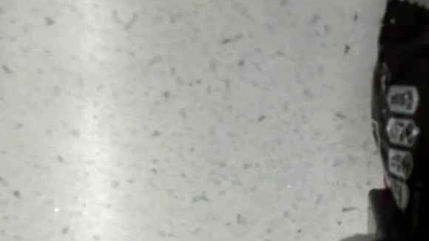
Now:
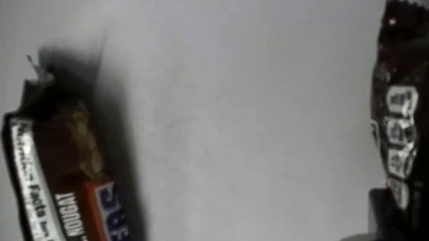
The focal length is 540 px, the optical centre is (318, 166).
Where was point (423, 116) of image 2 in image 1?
moved
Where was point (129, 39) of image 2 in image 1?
out of view
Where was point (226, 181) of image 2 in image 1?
out of view
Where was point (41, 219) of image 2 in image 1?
out of view
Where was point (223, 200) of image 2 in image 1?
out of view
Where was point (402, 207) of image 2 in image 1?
on the gripper
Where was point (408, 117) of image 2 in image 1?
moved
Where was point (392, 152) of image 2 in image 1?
on the gripper
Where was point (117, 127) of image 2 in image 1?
out of view
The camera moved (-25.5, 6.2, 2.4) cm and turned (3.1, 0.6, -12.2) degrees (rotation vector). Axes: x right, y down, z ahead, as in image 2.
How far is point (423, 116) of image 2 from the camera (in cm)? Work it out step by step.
Match in image 1: it moved, so can't triangulate
Depth ~ 13.2 cm
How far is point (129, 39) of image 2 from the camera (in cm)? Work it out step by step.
Match in image 1: out of view, so can't triangulate
Depth ~ 18.1 cm
